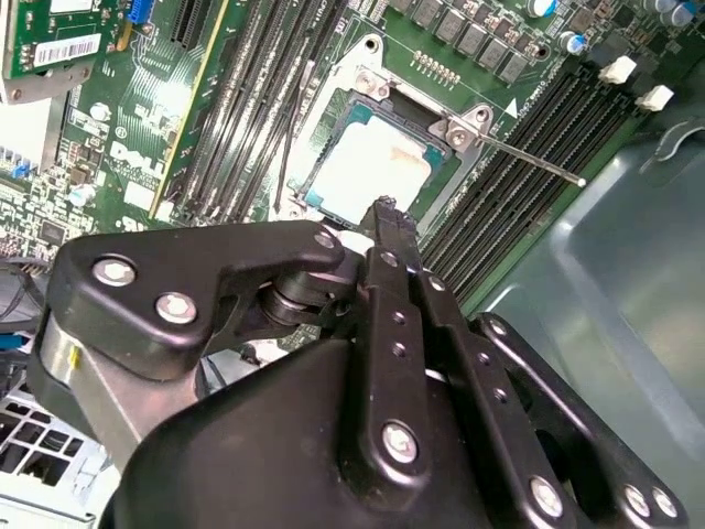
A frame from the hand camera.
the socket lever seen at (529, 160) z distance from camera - 193 mm
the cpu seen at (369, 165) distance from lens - 195 mm
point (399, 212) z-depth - 163 mm
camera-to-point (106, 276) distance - 68 mm
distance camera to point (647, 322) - 152 mm
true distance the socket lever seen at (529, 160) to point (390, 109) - 66 mm
